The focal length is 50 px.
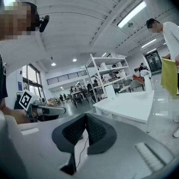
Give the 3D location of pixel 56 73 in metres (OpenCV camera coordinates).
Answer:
(-3.914, -1.880, 5.482)

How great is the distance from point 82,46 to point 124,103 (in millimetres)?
2467

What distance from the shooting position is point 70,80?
5832mm

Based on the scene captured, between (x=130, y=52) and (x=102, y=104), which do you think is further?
(x=130, y=52)

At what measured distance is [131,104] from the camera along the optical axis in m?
0.493

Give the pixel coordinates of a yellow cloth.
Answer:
(169,75)

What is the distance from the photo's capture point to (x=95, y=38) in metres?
1.551

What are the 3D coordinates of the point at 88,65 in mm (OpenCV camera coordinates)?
(-26, -877, 1805)

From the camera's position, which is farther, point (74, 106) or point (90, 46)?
point (74, 106)

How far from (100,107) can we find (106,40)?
112.27 inches

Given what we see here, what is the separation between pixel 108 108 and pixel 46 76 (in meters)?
7.284

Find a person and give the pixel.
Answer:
[176,46]

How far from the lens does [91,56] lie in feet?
4.522

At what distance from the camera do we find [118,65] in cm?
266.8

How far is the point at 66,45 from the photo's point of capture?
1.543 metres

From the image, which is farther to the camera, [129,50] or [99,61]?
[129,50]

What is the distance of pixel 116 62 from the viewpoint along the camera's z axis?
7.694ft

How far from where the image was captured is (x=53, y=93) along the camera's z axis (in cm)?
541.1

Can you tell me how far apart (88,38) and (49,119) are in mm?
2541
